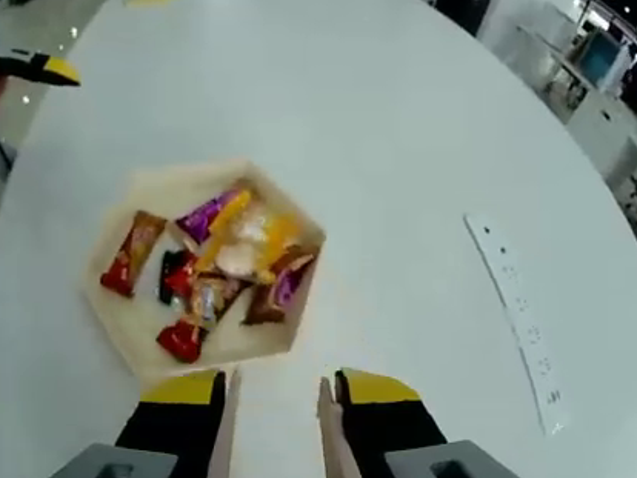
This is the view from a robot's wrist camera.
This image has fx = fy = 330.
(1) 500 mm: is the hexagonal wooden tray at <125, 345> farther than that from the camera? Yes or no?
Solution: No
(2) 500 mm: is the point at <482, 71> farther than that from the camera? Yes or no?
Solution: Yes
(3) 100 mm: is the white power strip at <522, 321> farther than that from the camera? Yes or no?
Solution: Yes
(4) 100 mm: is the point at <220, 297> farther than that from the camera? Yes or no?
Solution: Yes
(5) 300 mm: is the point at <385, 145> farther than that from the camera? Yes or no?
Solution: Yes
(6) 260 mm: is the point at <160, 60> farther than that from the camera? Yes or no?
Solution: Yes
